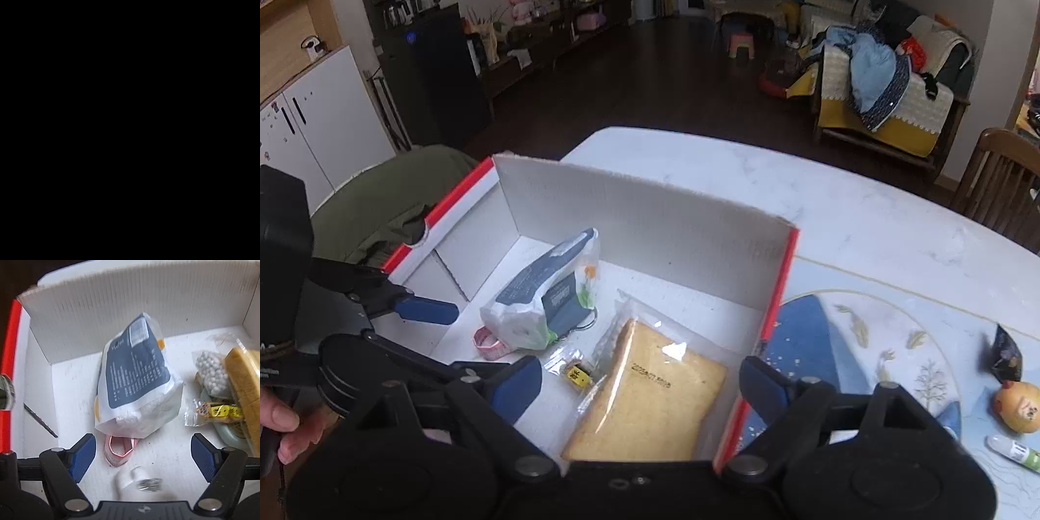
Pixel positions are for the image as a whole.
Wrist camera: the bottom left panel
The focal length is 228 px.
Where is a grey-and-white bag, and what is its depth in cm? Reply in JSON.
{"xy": [137, 375], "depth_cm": 18.7}
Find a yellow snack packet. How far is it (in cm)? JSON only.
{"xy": [216, 412], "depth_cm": 19.9}
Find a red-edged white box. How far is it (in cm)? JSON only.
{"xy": [146, 302], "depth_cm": 23.5}
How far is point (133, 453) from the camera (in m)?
0.213
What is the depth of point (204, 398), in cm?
22.8
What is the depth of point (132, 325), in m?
0.223
